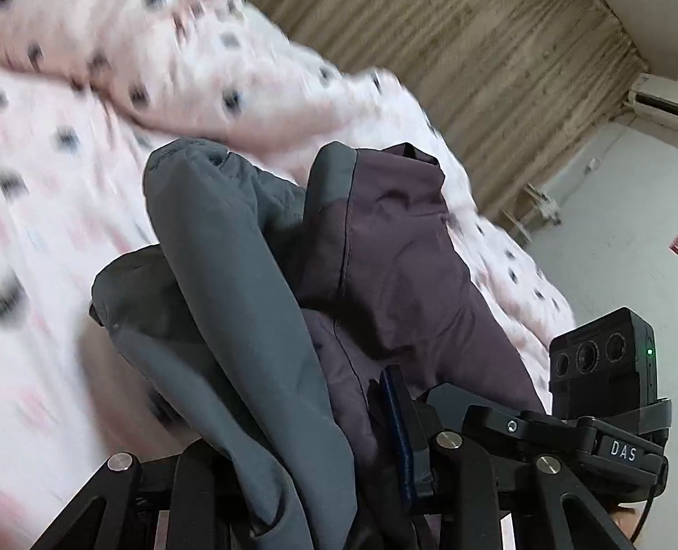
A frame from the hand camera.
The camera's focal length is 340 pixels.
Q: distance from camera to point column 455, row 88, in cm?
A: ~153.6 centimetres.
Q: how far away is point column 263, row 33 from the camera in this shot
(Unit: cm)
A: ~73.2 centimetres.
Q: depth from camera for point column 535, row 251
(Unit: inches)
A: ~77.1 inches.
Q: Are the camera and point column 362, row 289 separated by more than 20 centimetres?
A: Nope.
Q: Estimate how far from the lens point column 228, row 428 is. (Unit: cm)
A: ~8.2 centimetres.
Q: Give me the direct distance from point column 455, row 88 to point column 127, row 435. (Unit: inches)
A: ~75.1 inches.
